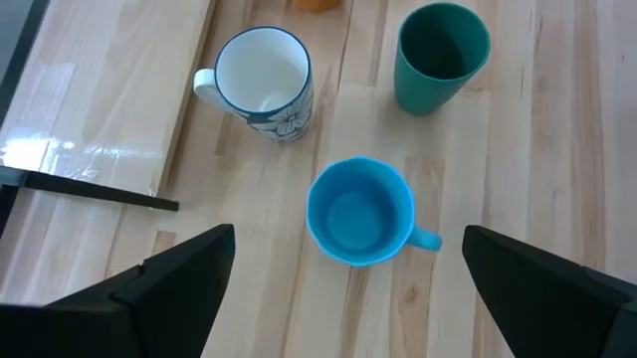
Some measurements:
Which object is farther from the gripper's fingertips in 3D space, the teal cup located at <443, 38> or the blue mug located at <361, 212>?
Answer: the teal cup
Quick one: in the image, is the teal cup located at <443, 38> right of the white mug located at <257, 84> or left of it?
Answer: right
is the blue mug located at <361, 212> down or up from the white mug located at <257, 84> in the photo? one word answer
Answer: down
